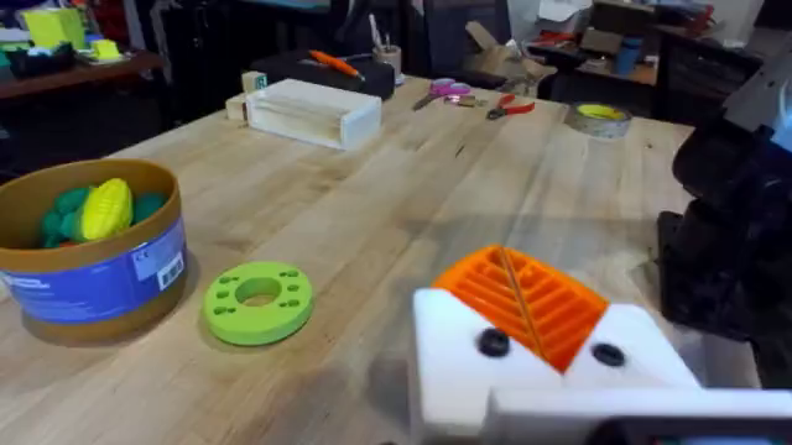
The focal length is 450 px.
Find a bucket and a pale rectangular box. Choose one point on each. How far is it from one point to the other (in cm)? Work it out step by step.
Bucket: pixel (93, 247), depth ≈ 30.1 cm
Pale rectangular box: pixel (309, 114), depth ≈ 68.1 cm
Gap in the image plane ≈ 19.9 cm
Depth gap = 68.1 - 30.1 = 38.0 cm
Straight-line distance = sqrt(gap in the image plane^2 + depth gap^2) = sqrt(19.9^2 + 38.0^2) = 42.9 cm
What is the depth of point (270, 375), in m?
0.336
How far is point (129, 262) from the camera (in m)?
0.322
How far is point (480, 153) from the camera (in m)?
0.688
